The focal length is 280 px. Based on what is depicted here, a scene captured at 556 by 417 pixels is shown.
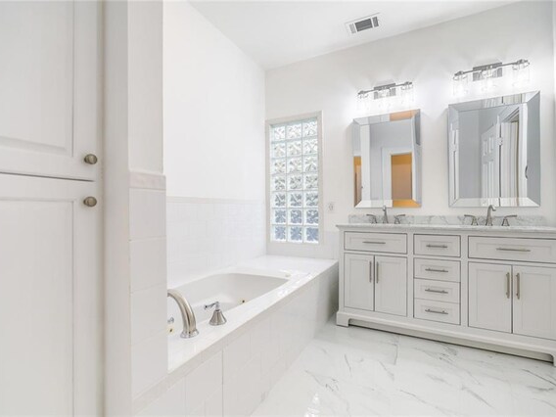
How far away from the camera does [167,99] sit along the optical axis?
6.87ft

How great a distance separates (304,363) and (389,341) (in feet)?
2.46

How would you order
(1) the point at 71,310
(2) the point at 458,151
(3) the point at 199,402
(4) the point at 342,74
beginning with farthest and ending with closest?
(4) the point at 342,74, (2) the point at 458,151, (3) the point at 199,402, (1) the point at 71,310

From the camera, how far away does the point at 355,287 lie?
241cm

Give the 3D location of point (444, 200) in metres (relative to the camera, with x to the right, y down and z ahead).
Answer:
(1.52, -0.08, 2.52)

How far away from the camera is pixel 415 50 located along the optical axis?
266 centimetres

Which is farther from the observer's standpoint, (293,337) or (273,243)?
(273,243)

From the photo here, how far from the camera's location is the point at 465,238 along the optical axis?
2.04 metres

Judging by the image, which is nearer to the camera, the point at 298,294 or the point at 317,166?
the point at 298,294

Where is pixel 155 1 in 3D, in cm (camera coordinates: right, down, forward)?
(-40, -68, 93)

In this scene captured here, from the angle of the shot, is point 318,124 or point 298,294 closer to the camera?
point 298,294

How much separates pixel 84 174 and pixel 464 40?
3.10 m

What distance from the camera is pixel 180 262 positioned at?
7.20ft

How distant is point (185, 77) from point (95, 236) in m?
1.81

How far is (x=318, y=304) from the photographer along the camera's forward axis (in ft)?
7.79

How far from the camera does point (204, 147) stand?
2444mm

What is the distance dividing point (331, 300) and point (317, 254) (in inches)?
21.3

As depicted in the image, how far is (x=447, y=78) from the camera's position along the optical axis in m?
2.53

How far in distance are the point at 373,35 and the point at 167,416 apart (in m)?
3.28

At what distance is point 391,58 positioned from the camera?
2759 mm

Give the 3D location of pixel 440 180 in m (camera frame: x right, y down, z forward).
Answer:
(1.49, -0.26, 2.54)

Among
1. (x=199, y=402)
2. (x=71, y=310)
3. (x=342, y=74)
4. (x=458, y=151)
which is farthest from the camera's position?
(x=342, y=74)

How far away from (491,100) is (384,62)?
1033 mm
